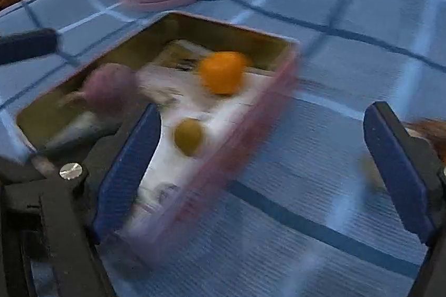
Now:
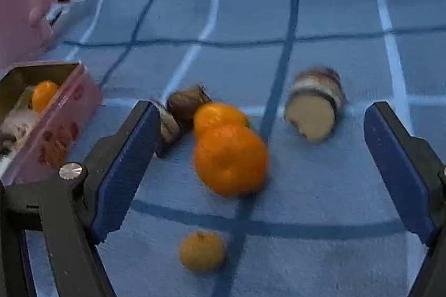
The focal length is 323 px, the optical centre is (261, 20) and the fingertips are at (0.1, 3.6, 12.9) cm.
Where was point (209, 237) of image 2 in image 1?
out of view
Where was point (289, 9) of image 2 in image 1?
out of view
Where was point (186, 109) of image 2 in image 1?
[442, 144]
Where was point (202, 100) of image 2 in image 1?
out of view
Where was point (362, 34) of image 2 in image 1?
out of view
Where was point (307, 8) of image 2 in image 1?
out of view
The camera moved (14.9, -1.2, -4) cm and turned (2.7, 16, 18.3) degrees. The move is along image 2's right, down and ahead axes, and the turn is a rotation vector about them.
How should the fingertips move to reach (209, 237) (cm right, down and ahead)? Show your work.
In image 1: out of view, so can't triangulate
Depth by eye ≈ 15.1 cm
Right of the camera ≈ -3.0 cm
Down from the camera ≈ 12.3 cm
From the fingertips = (right, down, depth) − fingertips = (-3.0, 12.3, 15.1) − (0.1, 3.6, 12.9) = (-3.1, 8.7, 2.2) cm
Would the fingertips close on that exact spot? no
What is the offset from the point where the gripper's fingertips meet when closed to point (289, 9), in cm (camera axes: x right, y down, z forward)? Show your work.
In image 1: out of view, so can't triangulate
Depth by eye ≈ 38.9 cm
Right of the camera = (x − centre x) × depth / focal length = (289 − 261) × 38.9 / 323 = 3.4 cm
Down from the camera = (y − centre y) × depth / focal length = (9 − 20) × 38.9 / 323 = -1.3 cm
From the fingertips = (right, down, depth) − fingertips = (3.4, -1.3, 38.9) − (0.1, 3.6, 12.9) = (3.3, -4.9, 26.0) cm
Would the fingertips close on that exact spot? no
